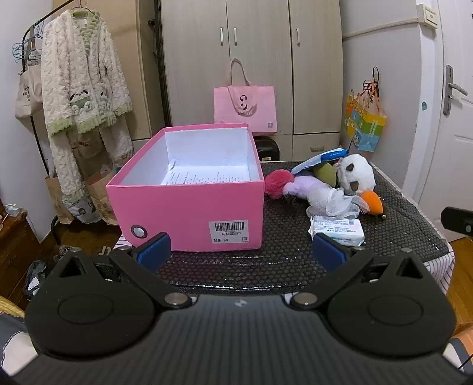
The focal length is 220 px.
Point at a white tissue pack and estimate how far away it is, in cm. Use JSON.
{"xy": [347, 232], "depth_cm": 29.4}
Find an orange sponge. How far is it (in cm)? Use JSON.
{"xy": [370, 197], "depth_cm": 34.9}
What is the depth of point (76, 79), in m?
0.712
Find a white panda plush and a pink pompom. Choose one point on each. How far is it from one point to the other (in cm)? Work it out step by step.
White panda plush: pixel (354, 170), depth ≈ 37.4 cm
Pink pompom: pixel (275, 182), depth ≈ 40.6 cm
Difference in the image plane ≈ 15.0 cm
Depth difference = 40.6 − 37.4 = 3.2 cm
Straight-line distance = √(difference in the image plane² + depth difference²) = √(15.0² + 3.2²) = 15.3 cm
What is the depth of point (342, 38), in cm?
108.8
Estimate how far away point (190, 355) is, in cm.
3.8
